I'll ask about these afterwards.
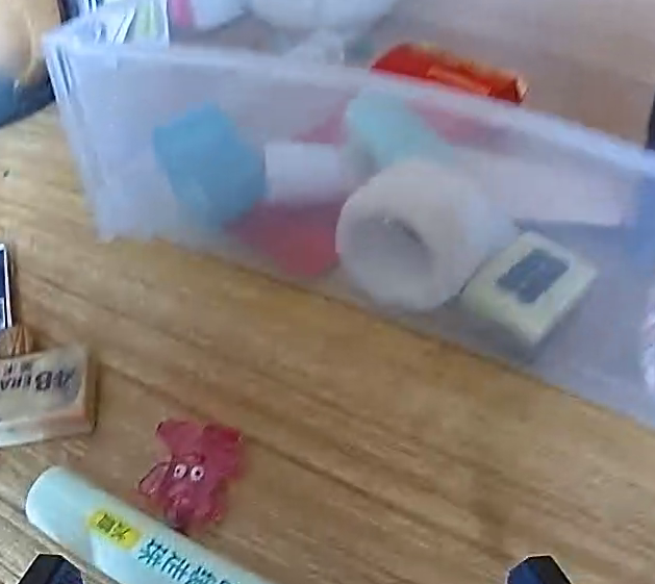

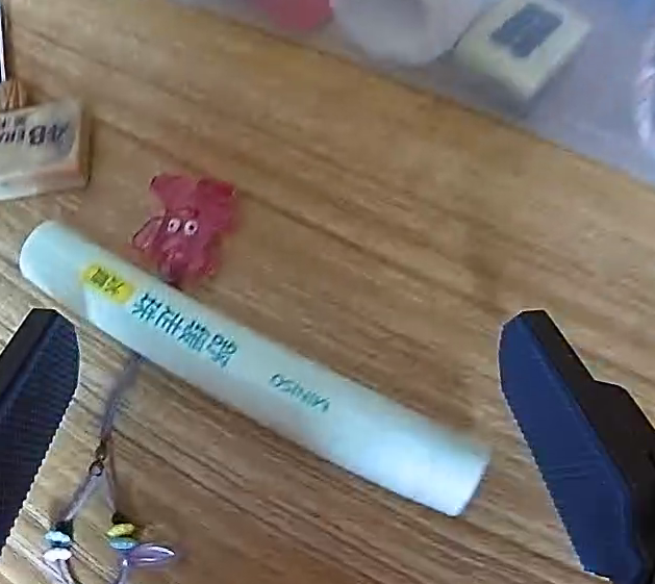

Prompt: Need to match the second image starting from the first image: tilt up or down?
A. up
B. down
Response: B. down

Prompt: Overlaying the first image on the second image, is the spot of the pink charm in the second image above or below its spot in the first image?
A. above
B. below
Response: A. above

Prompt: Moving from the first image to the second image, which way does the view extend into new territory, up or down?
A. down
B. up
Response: A. down

